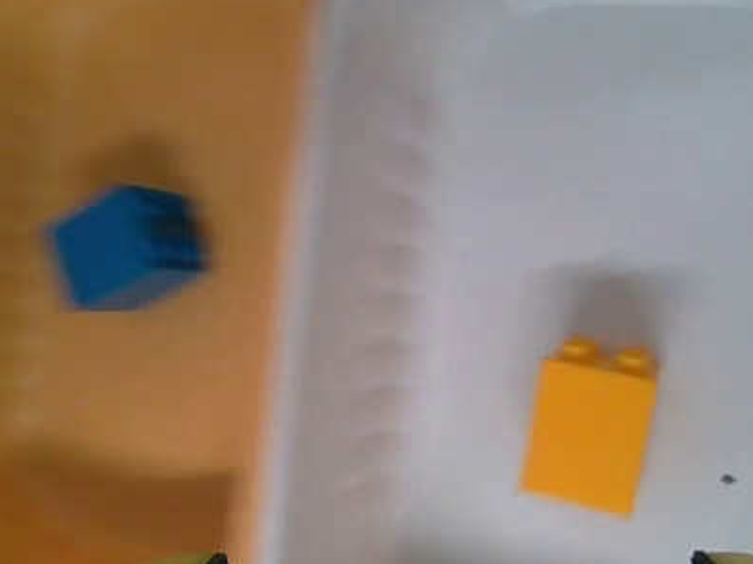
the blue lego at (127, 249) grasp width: 4.8 cm
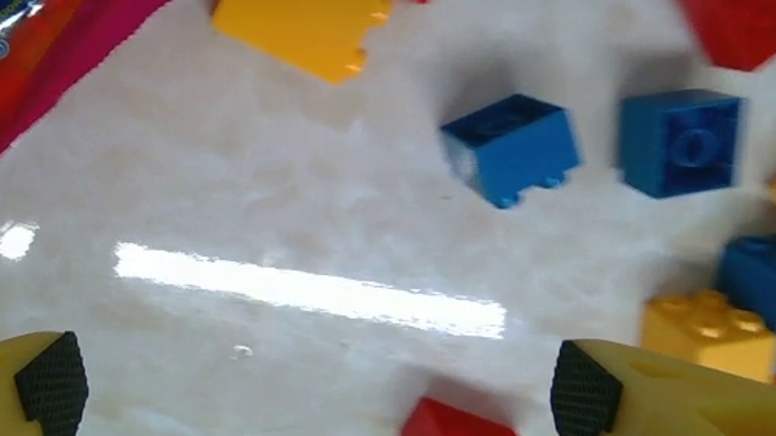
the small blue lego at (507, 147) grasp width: 3.8 cm
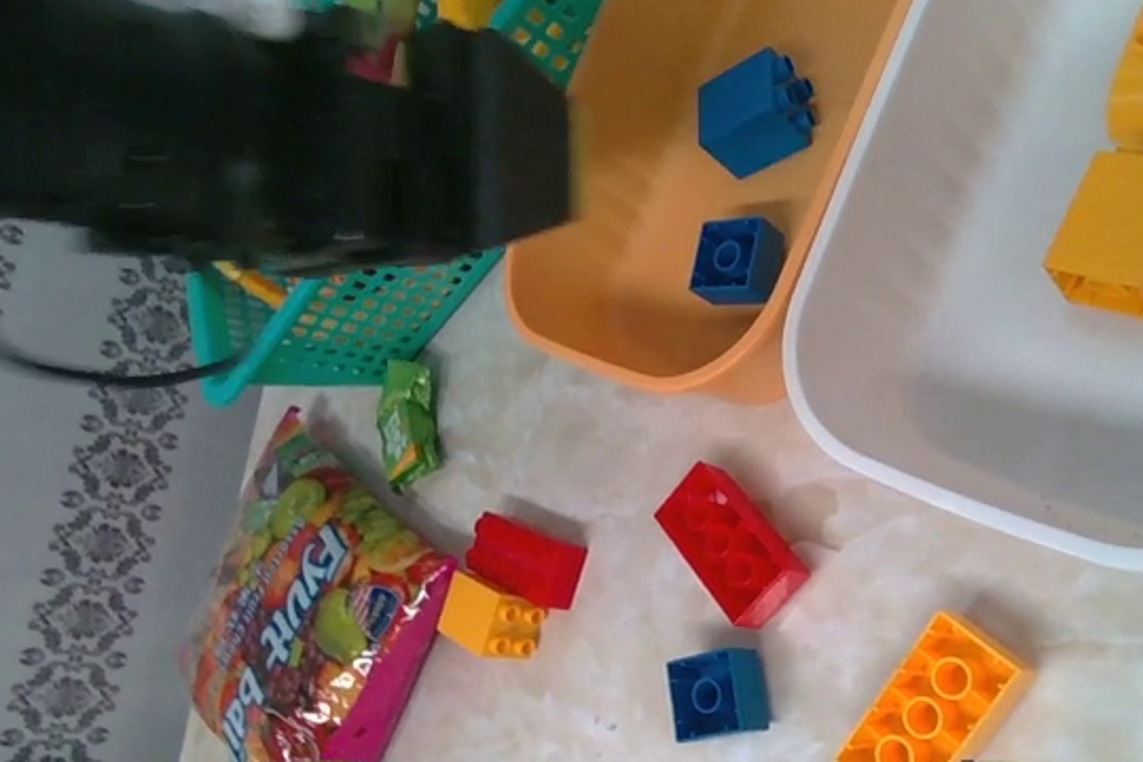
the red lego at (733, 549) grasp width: 3.5 cm
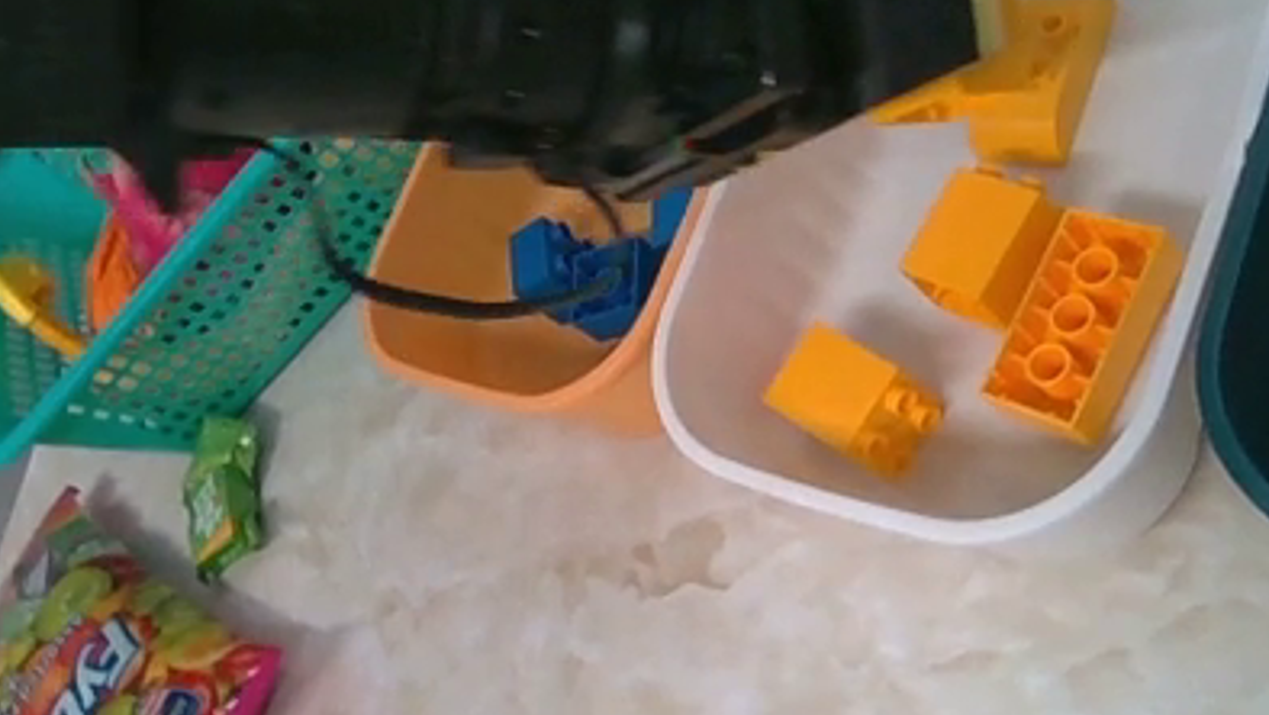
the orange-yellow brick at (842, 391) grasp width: 3.1 cm
